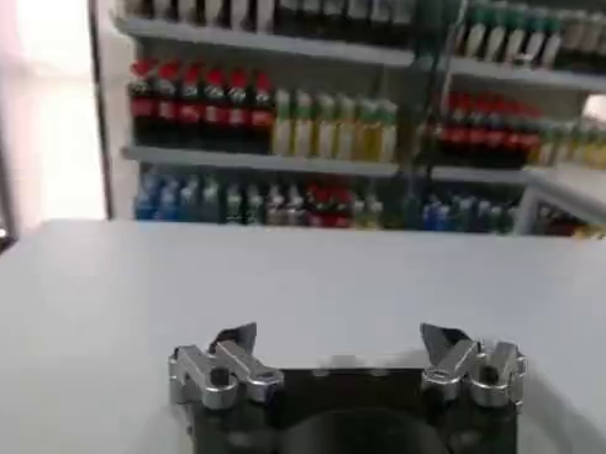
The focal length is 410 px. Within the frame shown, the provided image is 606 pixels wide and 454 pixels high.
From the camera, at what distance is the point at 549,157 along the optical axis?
1511mm

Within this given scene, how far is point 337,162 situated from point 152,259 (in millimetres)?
951

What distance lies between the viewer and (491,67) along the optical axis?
1.372 meters

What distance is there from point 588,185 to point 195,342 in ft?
4.086

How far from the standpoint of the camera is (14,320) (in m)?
0.381

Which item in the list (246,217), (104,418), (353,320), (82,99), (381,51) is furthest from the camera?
(82,99)

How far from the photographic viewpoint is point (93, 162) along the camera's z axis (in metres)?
1.842

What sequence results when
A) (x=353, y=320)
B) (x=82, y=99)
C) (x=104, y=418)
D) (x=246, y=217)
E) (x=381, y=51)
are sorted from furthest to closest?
1. (x=82, y=99)
2. (x=246, y=217)
3. (x=381, y=51)
4. (x=353, y=320)
5. (x=104, y=418)

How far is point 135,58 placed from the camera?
1495mm

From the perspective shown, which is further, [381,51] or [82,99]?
[82,99]

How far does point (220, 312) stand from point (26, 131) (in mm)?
1798

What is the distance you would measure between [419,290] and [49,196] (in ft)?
6.250

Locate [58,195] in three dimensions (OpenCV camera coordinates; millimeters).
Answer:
(-1110, -142, 1884)

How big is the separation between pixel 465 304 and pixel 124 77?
1169mm

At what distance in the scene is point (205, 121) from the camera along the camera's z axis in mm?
1289

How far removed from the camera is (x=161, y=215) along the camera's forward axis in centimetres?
135.4

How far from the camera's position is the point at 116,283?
0.455 m

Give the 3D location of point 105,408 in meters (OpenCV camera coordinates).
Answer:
(-0.143, 0.132, 0.297)

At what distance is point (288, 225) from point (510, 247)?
0.871 metres

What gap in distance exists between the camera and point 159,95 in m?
1.249

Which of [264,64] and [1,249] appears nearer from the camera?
[264,64]

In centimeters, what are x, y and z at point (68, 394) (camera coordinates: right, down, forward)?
(-17.5, 12.5, 30.7)

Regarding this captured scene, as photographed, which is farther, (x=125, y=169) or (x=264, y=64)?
(x=264, y=64)
